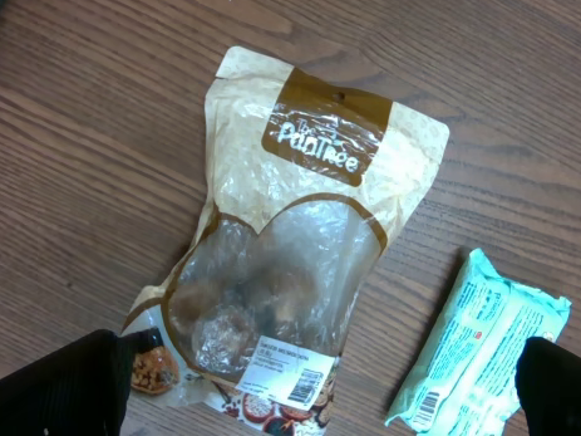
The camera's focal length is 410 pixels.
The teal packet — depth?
about 26.3 centimeters
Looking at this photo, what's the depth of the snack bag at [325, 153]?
about 25.3 centimeters
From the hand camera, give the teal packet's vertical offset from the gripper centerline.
down 15.4 centimeters
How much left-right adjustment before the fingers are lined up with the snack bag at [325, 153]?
right 0.4 centimeters
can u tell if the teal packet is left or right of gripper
right
